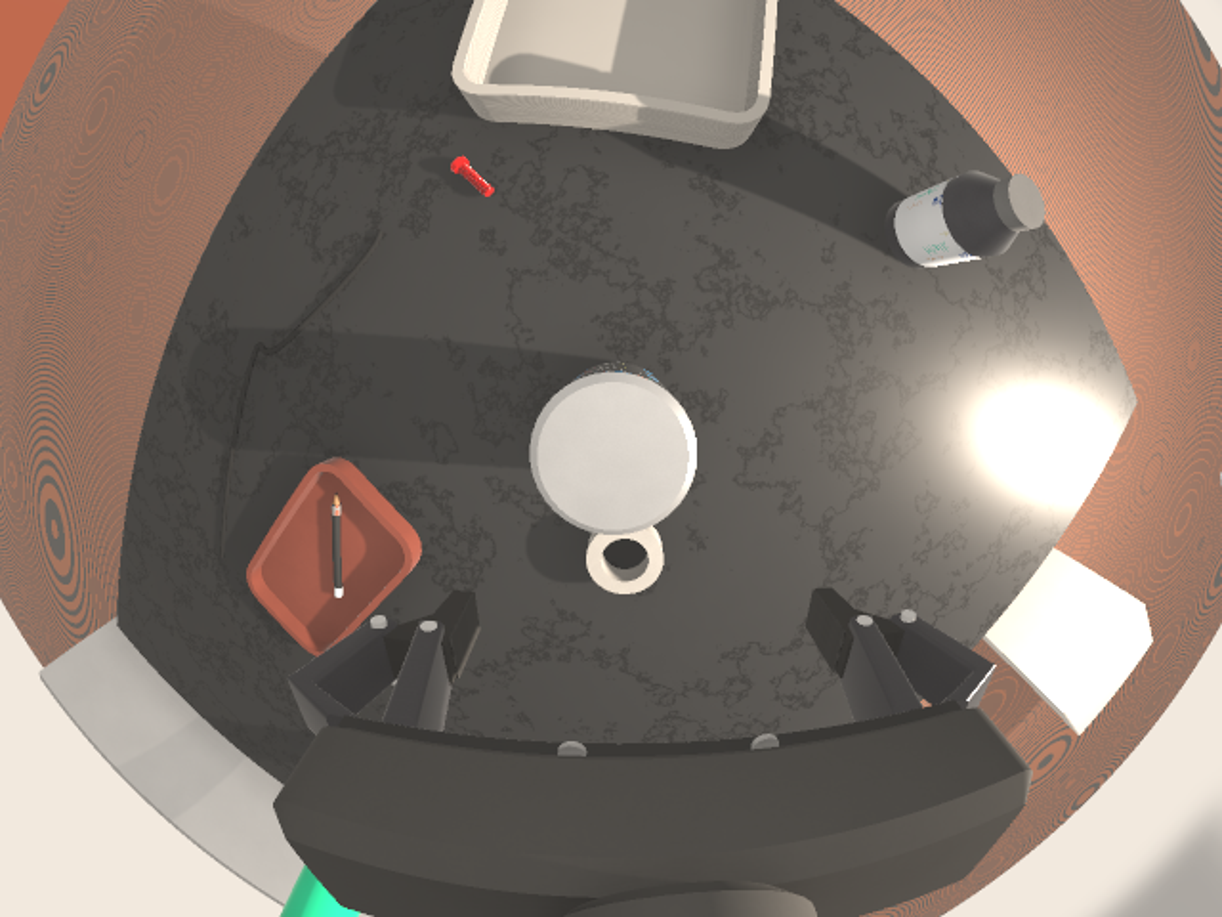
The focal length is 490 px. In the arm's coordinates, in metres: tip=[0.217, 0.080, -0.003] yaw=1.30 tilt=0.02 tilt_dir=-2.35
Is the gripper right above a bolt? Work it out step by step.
Bolt: at (470, 174)
Spot straight below the gripper: (639, 523)
Gap right in the image ~ -0.107 m
Gap up in the image ~ 0.194 m
Image right, in the arm's axes = (cos(yaw), sin(yaw)) = (cos(1.30), sin(1.30)) = (0.267, 0.964)
Image up, in the arm's axes = (-sin(yaw), cos(yaw)) = (-0.964, 0.267)
Move = gap right * image right + gap up * image up = -0.107 * (0.267, 0.964) + 0.194 * (-0.964, 0.267) = (-0.216, -0.051) m
Goal = tip + move = (0.217, 0.080) + (-0.216, -0.051) = (0.001, 0.029) m
Distance to move = sqrt((-0.216)**2 + (-0.051)**2) = 0.222 m
Lined up (within 0.02 m)? 0.222 >= 0.02, so no
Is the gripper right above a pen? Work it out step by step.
Pen: at (337, 547)
Spot straight below the gripper: (639, 523)
Gap right in the image ~ -0.229 m
Gap up in the image ~ -0.067 m
Image right, in the arm's axes = (cos(yaw), sin(yaw)) = (cos(1.30), sin(1.30)) = (0.267, 0.964)
Image up, in the arm's axes = (-sin(yaw), cos(yaw)) = (-0.964, 0.267)
Move = gap right * image right + gap up * image up = -0.229 * (0.267, 0.964) + (-0.067) * (-0.964, 0.267) = (0.003, -0.239) m
Goal = tip + move = (0.217, 0.080) + (0.003, -0.239) = (0.220, -0.159) m
Distance to move = sqrt(0.003**2 + (-0.239)**2) = 0.239 m
Lined up (within 0.02 m)? 0.239 >= 0.02, so no
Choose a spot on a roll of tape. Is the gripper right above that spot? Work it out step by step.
Roll of tape: at (625, 575)
Spot straight below the gripper: (639, 523)
Gap right in the image ~ -0.005 m
Gap up in the image ~ -0.078 m
Image right, in the arm's axes = (cos(yaw), sin(yaw)) = (cos(1.30), sin(1.30)) = (0.267, 0.964)
Image up, in the arm's axes = (-sin(yaw), cos(yaw)) = (-0.964, 0.267)
Move = gap right * image right + gap up * image up = -0.005 * (0.267, 0.964) + (-0.078) * (-0.964, 0.267) = (0.074, -0.026) m
Goal = tip + move = (0.217, 0.080) + (0.074, -0.026) = (0.291, 0.054) m
Distance to move = sqrt(0.074**2 + (-0.026)**2) = 0.078 m
Lined up (within 0.02 m)? 0.078 >= 0.02, so no
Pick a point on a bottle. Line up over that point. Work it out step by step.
Bottle: at (963, 218)
Spot straight below the gripper: (639, 523)
Gap right in the image ~ 0.181 m
Gap up in the image ~ 0.160 m
Image right, in the arm's axes = (cos(yaw), sin(yaw)) = (cos(1.30), sin(1.30)) = (0.267, 0.964)
Image up, in the arm's axes = (-sin(yaw), cos(yaw)) = (-0.964, 0.267)
Move = gap right * image right + gap up * image up = 0.181 * (0.267, 0.964) + 0.160 * (-0.964, 0.267) = (-0.106, 0.217) m
Goal = tip + move = (0.217, 0.080) + (-0.106, 0.217) = (0.111, 0.297) m
Distance to move = sqrt((-0.106)**2 + 0.217**2) = 0.242 m
Lined up to begin with (within 0.02 m)? 0.242 >= 0.02, so no
